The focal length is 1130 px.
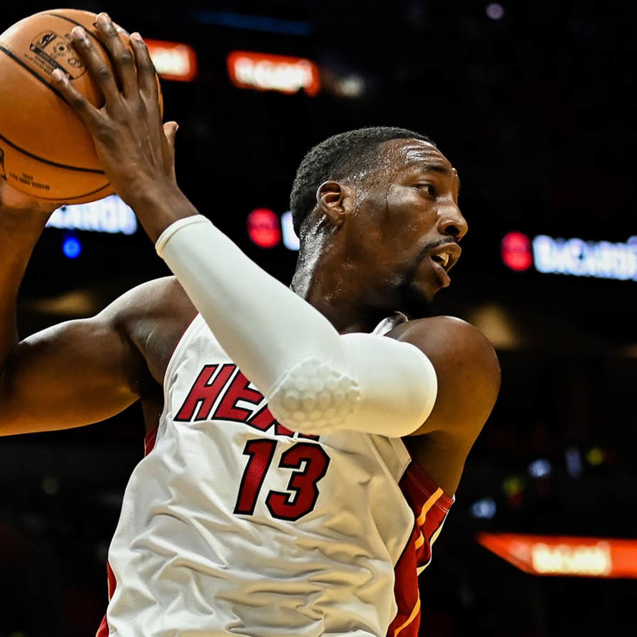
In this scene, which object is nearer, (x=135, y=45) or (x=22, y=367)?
(x=135, y=45)

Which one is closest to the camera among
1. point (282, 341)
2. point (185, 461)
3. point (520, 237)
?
point (282, 341)

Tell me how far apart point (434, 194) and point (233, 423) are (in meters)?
0.75

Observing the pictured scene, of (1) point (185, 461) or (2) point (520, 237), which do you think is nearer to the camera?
(1) point (185, 461)

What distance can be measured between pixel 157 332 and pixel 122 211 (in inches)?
235

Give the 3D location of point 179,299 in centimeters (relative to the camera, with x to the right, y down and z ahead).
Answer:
(-33, -4, 266)

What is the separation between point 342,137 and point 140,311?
2.36 ft

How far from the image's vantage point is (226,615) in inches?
84.4

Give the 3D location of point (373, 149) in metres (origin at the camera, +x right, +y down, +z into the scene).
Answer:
(0.14, -0.42, 2.79)

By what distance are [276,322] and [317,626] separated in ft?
2.03

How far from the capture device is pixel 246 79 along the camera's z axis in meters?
9.89

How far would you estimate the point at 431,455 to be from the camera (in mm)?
2422

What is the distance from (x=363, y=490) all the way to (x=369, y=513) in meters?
0.05

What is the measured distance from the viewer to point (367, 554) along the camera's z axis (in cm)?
226

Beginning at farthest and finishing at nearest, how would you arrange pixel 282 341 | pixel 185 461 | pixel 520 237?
pixel 520 237
pixel 185 461
pixel 282 341

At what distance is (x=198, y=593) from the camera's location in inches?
85.4

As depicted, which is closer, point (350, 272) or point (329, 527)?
point (329, 527)

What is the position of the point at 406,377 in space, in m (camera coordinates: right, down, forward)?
(0.16, 0.11, 2.10)

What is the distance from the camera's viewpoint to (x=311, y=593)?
2.19m

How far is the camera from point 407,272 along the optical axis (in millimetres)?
2570

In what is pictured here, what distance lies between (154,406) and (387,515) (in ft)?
2.14

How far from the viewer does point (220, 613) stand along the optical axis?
214 centimetres

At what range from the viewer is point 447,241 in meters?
2.55
